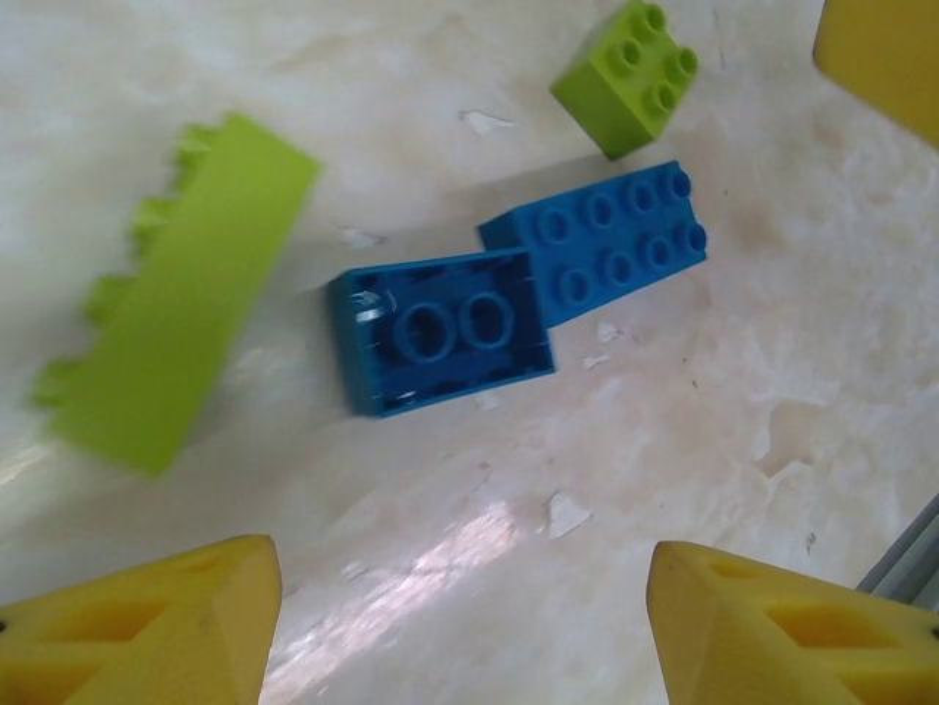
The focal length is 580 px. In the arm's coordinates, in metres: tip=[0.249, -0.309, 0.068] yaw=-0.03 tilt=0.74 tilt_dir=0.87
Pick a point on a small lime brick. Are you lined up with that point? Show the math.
Small lime brick: pixel (630, 75)
Spot straight below the gripper: (355, 518)
Offset right in the image: about 0.069 m
Offset up in the image: about 0.122 m
Image right, in the arm's axes = (cos(yaw), sin(yaw)) = (cos(-0.03), sin(-0.03)) = (1.000, -0.030)
Image up, in the arm's axes = (-sin(yaw), cos(yaw)) = (0.030, 1.000)
Move = offset right * image right + offset up * image up = 0.069 * (1.000, -0.030) + 0.122 * (0.030, 1.000) = (0.073, 0.120) m
Target = tip + move = (0.249, -0.309) + (0.073, 0.120) = (0.322, -0.189) m
Length of the move = sqrt(0.073^2 + 0.120^2) = 0.140 m
Lined up (within 0.02 m)? 0.140 >= 0.02, so no
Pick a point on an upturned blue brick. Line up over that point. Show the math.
Upturned blue brick: pixel (442, 331)
Spot straight below the gripper: (355, 518)
Offset right in the image: about 0.011 m
Offset up in the image: about 0.044 m
Image right, in the arm's axes = (cos(yaw), sin(yaw)) = (cos(-0.03), sin(-0.03)) = (1.000, -0.030)
Image up, in the arm's axes = (-sin(yaw), cos(yaw)) = (0.030, 1.000)
Move = offset right * image right + offset up * image up = 0.011 * (1.000, -0.030) + 0.044 * (0.030, 1.000) = (0.012, 0.044) m
Target = tip + move = (0.249, -0.309) + (0.012, 0.044) = (0.261, -0.265) m
Length of the move = sqrt(0.012^2 + 0.044^2) = 0.046 m
Lined up already (within 0.02 m)? 0.046 >= 0.02, so no
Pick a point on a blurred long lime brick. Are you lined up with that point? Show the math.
Blurred long lime brick: pixel (176, 294)
Spot straight below the gripper: (355, 518)
Offset right in the image: about -0.043 m
Offset up in the image: about 0.045 m
Image right, in the arm's axes = (cos(yaw), sin(yaw)) = (cos(-0.03), sin(-0.03)) = (1.000, -0.030)
Image up, in the arm's axes = (-sin(yaw), cos(yaw)) = (0.030, 1.000)
Move = offset right * image right + offset up * image up = -0.043 * (1.000, -0.030) + 0.045 * (0.030, 1.000) = (-0.042, 0.046) m
Target = tip + move = (0.249, -0.309) + (-0.042, 0.046) = (0.207, -0.263) m
Length of the move = sqrt((-0.042)^2 + 0.046^2) = 0.062 m
Lined up (within 0.02 m)? 0.062 >= 0.02, so no
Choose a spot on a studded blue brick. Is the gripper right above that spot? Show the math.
Studded blue brick: pixel (611, 241)
Spot straight below the gripper: (355, 518)
Offset right in the image: about 0.062 m
Offset up in the image: about 0.073 m
Image right, in the arm's axes = (cos(yaw), sin(yaw)) = (cos(-0.03), sin(-0.03)) = (1.000, -0.030)
Image up, in the arm's axes = (-sin(yaw), cos(yaw)) = (0.030, 1.000)
Move = offset right * image right + offset up * image up = 0.062 * (1.000, -0.030) + 0.073 * (0.030, 1.000) = (0.064, 0.071) m
Target = tip + move = (0.249, -0.309) + (0.064, 0.071) = (0.313, -0.238) m
Length of the move = sqrt(0.064^2 + 0.071^2) = 0.096 m
Lined up (within 0.02 m)? 0.096 >= 0.02, so no
